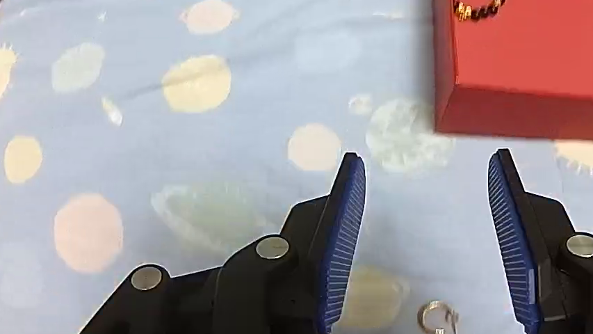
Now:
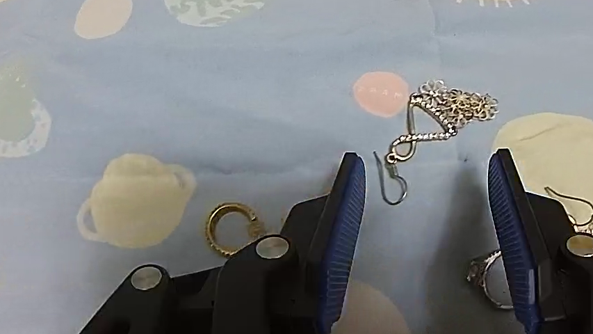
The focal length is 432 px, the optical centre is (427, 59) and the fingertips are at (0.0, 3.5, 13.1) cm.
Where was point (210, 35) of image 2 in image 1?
[413, 183]
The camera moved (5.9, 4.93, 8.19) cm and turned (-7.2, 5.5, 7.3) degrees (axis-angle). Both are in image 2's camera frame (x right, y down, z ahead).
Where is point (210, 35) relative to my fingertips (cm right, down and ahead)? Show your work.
Same point in image 1: (413, 183)
Lens distortion: too large to triangulate
Estimated depth: about 15.0 cm
Right of the camera: about -8.3 cm
Down from the camera: about -0.9 cm
Offset = (right, down, depth) - fingertips = (-8.3, -0.9, 15.0) - (0.0, 3.5, 13.1) = (-8.3, -4.4, 1.9) cm
Between the fingers? no
